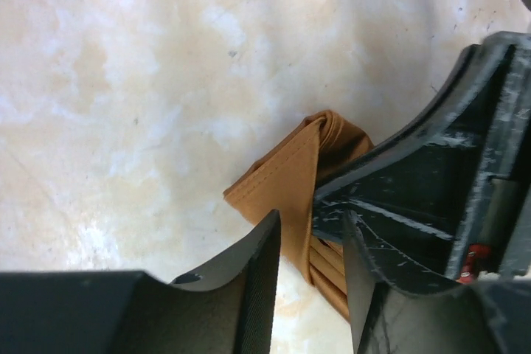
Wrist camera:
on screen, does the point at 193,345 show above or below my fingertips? The point at 193,345 appears below the fingertips in the shot.
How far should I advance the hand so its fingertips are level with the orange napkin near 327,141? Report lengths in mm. Still 44 mm.
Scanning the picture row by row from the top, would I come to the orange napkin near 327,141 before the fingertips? Yes.
